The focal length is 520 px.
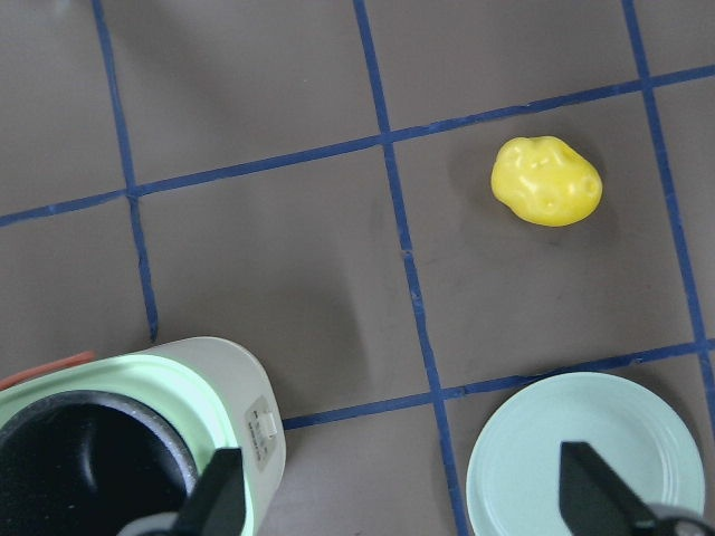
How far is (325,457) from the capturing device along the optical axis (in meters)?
0.477

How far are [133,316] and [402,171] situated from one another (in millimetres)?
287

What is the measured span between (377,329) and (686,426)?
29.0 centimetres

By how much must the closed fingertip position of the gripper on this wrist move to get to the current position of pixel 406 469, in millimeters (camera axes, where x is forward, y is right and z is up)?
(314, 28, -128)

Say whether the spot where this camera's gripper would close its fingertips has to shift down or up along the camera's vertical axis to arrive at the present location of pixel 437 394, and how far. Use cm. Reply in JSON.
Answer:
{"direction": "down", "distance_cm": 5.9}

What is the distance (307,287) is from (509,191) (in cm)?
20.0

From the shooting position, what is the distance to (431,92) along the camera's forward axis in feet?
1.567

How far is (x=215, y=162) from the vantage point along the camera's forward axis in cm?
48.7

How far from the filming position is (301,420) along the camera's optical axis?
479mm

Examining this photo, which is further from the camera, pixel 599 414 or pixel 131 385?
pixel 599 414

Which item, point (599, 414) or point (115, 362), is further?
point (599, 414)

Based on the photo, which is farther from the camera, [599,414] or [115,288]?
[115,288]

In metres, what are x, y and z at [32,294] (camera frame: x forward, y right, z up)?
(0.492, -0.317, -0.028)

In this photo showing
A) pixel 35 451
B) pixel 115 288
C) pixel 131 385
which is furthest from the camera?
pixel 115 288

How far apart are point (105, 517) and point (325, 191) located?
32.1cm

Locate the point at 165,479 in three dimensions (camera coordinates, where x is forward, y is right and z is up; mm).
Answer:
(426, -164, -178)

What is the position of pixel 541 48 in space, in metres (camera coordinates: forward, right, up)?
(0.473, 0.163, 0.199)

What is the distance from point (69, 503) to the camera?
38.1 centimetres

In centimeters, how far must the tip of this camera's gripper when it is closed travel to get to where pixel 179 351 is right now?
23.6

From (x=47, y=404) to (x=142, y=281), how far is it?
7.91 inches

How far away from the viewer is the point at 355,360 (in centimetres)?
47.7

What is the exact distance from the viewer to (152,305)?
486mm

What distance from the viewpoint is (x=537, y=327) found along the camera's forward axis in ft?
1.541

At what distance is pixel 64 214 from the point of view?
0.493 metres

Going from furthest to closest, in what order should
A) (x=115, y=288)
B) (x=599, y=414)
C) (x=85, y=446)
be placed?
1. (x=115, y=288)
2. (x=599, y=414)
3. (x=85, y=446)

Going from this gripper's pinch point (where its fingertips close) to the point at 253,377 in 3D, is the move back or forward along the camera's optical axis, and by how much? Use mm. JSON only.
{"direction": "forward", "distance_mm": 257}

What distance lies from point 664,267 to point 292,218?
1.120ft
